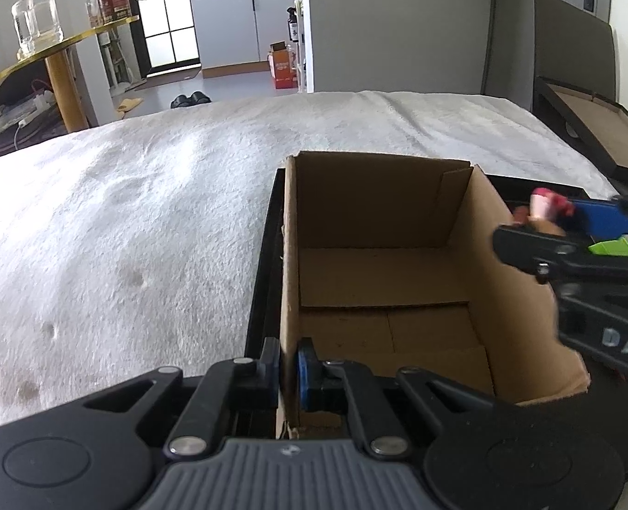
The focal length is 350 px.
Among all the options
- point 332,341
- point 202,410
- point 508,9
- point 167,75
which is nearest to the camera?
point 202,410

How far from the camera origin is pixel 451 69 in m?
1.416

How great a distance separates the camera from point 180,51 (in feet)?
8.319

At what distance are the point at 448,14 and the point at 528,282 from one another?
1612 millimetres

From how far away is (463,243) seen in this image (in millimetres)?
253

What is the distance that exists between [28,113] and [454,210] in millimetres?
1562

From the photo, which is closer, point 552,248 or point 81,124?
point 552,248

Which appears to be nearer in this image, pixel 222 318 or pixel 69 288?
pixel 222 318

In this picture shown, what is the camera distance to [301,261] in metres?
0.274

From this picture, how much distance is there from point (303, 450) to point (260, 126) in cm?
56.1

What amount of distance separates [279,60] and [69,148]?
166.7 cm

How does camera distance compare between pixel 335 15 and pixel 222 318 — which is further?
pixel 335 15

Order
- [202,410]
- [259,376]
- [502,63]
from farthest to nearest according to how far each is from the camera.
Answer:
1. [502,63]
2. [259,376]
3. [202,410]

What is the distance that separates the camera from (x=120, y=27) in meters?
2.190

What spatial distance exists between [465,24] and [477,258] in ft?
5.280

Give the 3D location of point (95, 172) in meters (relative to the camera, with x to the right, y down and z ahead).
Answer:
(-0.354, -0.139, 0.469)

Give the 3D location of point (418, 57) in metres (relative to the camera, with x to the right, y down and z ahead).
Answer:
(0.504, -0.925, 1.371)

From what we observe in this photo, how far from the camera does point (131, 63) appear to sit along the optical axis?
7.983ft

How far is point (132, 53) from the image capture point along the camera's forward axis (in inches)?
93.94

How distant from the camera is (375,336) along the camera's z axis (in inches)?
9.02

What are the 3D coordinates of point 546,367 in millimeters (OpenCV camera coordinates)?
(130, 61, 151)

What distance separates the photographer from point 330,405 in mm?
91

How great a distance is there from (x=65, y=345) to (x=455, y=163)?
1.160 feet
